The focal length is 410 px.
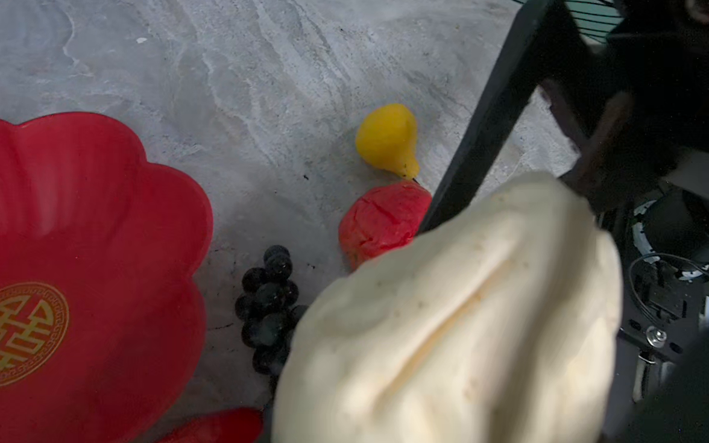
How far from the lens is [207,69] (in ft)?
1.327

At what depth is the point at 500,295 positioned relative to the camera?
6.2 centimetres

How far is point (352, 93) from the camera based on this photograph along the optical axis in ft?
1.307

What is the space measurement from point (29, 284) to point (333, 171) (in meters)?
0.213

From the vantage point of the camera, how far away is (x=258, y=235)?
0.332 meters

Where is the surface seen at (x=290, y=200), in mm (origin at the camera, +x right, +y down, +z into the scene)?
(-48, -17, 346)

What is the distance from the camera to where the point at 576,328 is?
0.197 feet

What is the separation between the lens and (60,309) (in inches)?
11.98

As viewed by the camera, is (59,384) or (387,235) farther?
(59,384)

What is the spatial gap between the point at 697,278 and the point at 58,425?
1.466 ft

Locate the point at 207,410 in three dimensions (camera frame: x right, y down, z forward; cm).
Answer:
(-8.6, 10.7, 28.0)

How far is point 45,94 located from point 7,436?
0.813 ft

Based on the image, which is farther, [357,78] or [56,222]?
[357,78]

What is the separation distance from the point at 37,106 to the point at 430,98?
1.101 feet

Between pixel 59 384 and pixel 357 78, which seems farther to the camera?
pixel 357 78

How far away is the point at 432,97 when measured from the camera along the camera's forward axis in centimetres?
40.1

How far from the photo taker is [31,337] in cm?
29.7
